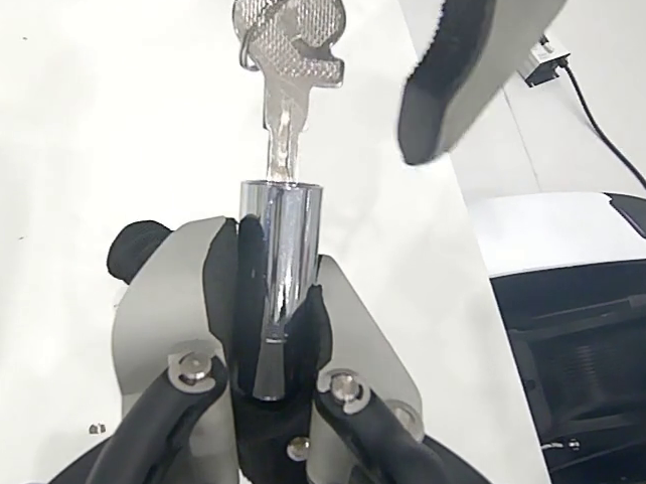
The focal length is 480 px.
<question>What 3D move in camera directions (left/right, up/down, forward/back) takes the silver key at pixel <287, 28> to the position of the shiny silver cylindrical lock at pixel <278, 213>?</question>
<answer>0.002 metres to the left, 0.041 metres down, 0.002 metres forward</answer>
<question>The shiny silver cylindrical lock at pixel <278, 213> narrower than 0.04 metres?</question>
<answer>Yes</answer>
